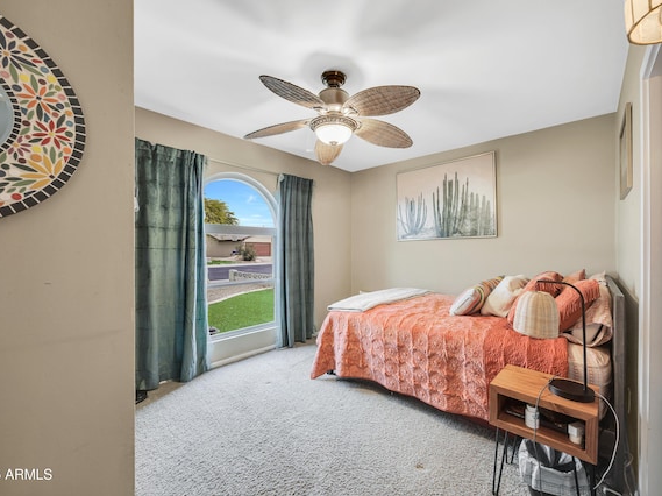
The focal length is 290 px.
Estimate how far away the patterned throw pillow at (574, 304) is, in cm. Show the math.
Endpoints: (599, 283), (559, 330)
True span ≈ 37.1 cm
Span in the image = √((599 − 559)² + (330 − 283)²) = 62 px
Depth = focal length × true span ÷ span in the image = 290 × 37.1 ÷ 62 = 173.5 cm
